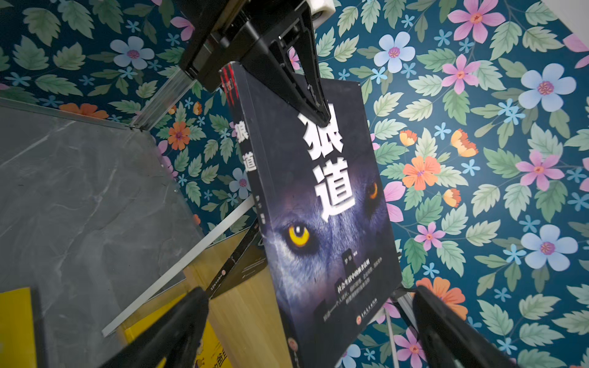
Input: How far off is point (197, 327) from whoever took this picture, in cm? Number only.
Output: 8.1
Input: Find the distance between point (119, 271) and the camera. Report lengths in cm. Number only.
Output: 39.5
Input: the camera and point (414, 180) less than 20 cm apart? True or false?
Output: False
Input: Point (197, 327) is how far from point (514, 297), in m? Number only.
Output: 0.624
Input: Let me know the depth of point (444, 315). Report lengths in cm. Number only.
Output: 7.1
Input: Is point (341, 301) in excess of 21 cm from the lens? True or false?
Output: False
